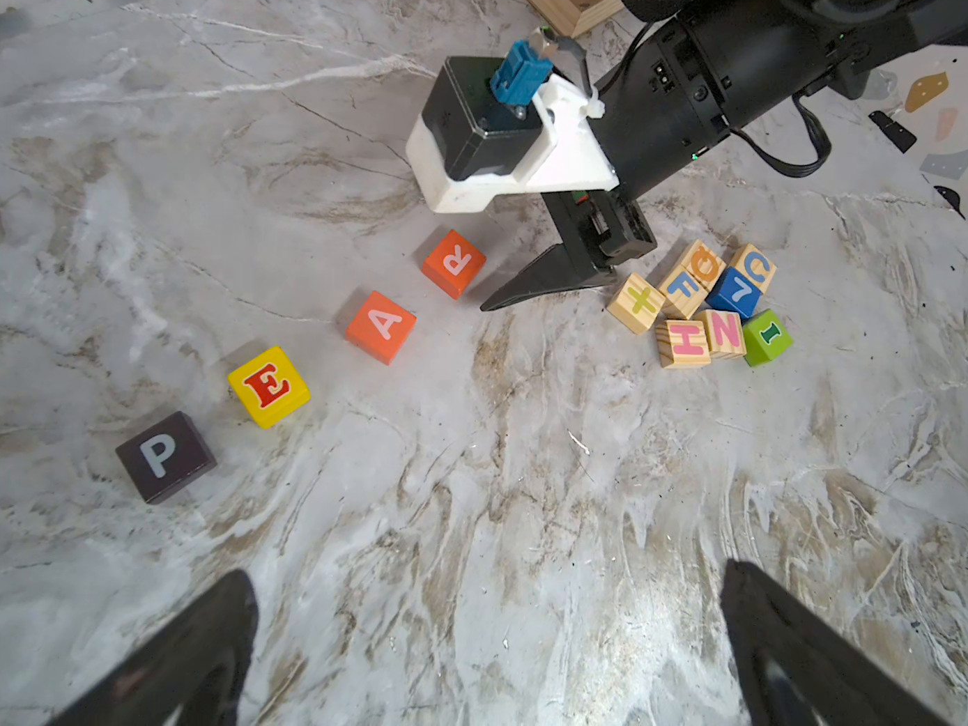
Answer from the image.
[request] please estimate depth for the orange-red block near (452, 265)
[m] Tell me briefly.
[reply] Somewhere near 0.293 metres.
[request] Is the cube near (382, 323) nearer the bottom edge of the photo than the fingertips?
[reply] No.
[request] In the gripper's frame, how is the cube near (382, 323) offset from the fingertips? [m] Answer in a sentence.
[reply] Move the gripper 0.063 metres to the left, 0.033 metres down and 0.178 metres forward.
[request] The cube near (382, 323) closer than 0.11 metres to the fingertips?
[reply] no
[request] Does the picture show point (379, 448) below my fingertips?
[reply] No.
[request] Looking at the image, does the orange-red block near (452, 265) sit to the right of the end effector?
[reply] no
